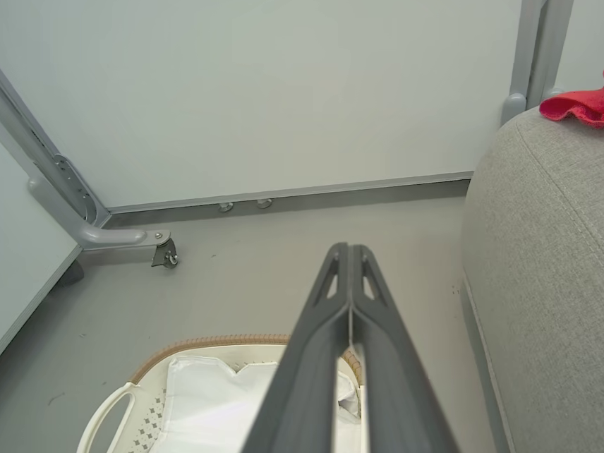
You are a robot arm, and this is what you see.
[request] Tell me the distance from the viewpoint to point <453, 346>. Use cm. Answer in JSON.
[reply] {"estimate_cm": 51.8}
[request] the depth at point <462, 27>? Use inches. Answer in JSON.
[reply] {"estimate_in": 21.1}
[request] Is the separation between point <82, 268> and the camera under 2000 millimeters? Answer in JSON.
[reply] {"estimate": true}
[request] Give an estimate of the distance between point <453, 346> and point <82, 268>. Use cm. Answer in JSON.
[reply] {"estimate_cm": 86.0}
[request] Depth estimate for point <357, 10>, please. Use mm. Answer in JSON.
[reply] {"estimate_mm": 549}
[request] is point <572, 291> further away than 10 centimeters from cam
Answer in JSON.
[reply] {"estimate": true}
